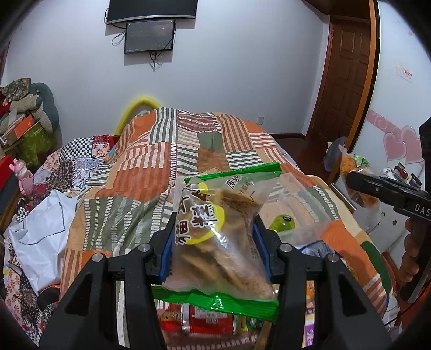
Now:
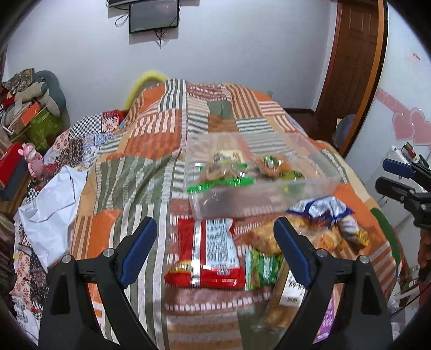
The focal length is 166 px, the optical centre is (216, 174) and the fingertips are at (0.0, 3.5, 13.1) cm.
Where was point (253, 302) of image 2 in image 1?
[241, 343]
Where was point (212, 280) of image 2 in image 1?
[201, 328]
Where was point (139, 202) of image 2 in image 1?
[128, 246]
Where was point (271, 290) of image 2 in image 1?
[258, 333]
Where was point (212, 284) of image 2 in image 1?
[201, 330]
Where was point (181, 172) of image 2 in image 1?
[169, 215]
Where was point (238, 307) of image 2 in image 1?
[227, 347]
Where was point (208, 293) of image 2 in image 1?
[198, 336]
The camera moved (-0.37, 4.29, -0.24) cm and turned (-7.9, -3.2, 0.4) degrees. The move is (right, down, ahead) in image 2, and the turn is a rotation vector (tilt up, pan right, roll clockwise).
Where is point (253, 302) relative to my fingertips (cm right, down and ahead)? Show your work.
Match in image 1: (241, 343)
Lens distortion: too large to triangulate
Depth: about 15.3 cm
Right of the camera: about 4.5 cm
Down from the camera: about 15.6 cm
From the fingertips = (right, down, depth) - fingertips = (4.5, 15.6, 15.3) - (0.0, 3.5, 13.1) = (4.5, 12.1, 2.2) cm
Between the fingers? no
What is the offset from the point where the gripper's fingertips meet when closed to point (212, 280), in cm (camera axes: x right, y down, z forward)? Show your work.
Match in image 1: (201, 328)
Lens distortion: too large to triangulate
Depth: about 15.2 cm
Right of the camera: about -0.4 cm
Down from the camera: about 11.5 cm
From the fingertips = (right, down, depth) - fingertips = (-0.4, 11.5, 15.2) - (0.0, 3.5, 13.1) = (-0.4, 8.0, 2.1) cm
Between the fingers? no
